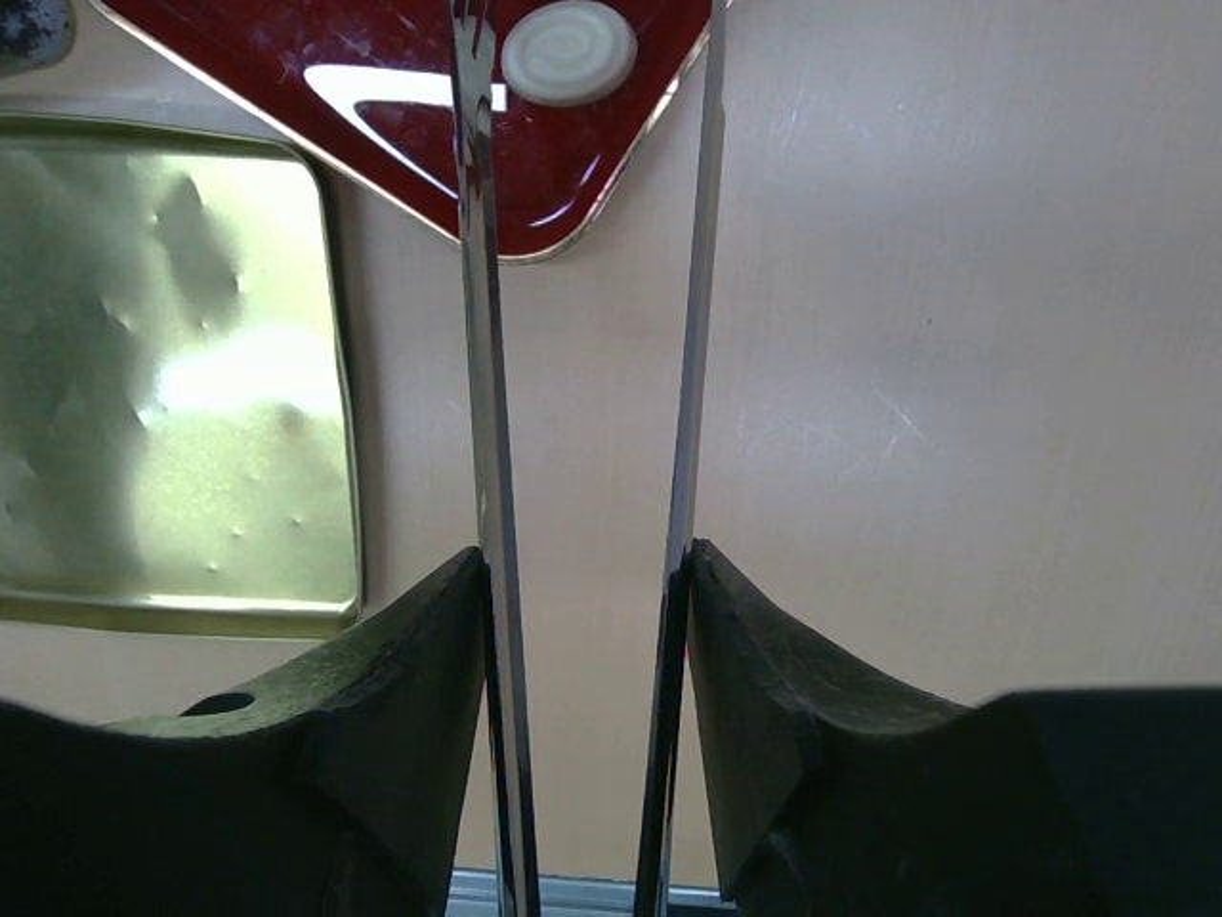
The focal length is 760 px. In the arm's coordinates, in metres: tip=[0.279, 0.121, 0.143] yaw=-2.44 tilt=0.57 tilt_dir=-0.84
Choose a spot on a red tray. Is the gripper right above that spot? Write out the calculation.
Red tray: pixel (270, 52)
Where the gripper would land: (608, 417)
Gap right in the image ≈ -0.097 m
Gap up in the image ≈ 0.113 m
Image right, in the arm's axes = (cos(yaw), sin(yaw)) = (cos(-2.44), sin(-2.44)) = (-0.764, -0.645)
Image up, in the arm's axes = (-sin(yaw), cos(yaw)) = (0.645, -0.764)
Move = gap right × image right + gap up × image up = -0.097 × (-0.764, -0.645) + 0.113 × (0.645, -0.764) = (0.147, -0.024) m
New position = tip + move = (0.279, 0.121) + (0.147, -0.024) = (0.426, 0.097) m
Distance to move = √(0.147² + (-0.024)²) = 0.149 m
Lined up (within 0.02 m)? 0.149 ≥ 0.02, so no
